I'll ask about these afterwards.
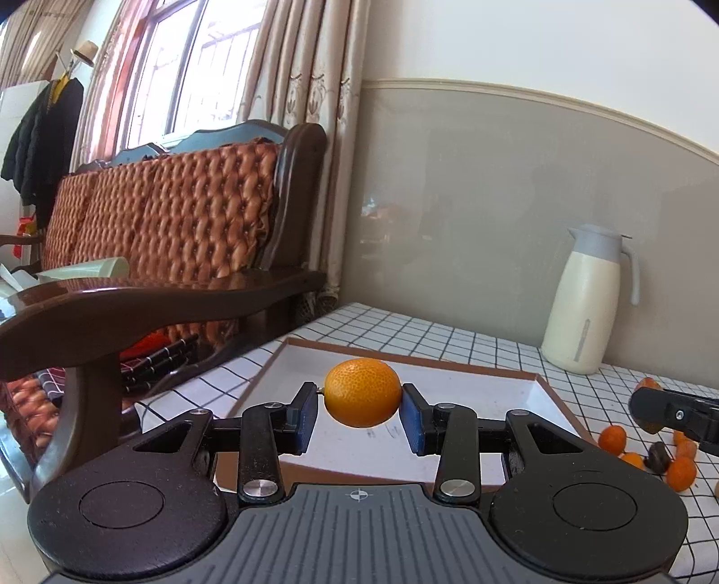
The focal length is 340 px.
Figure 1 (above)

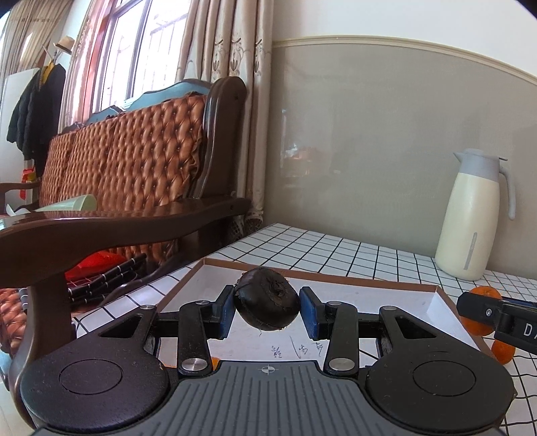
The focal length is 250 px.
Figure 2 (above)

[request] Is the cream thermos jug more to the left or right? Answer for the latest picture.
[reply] Right.
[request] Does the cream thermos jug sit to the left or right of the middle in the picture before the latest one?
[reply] Right.
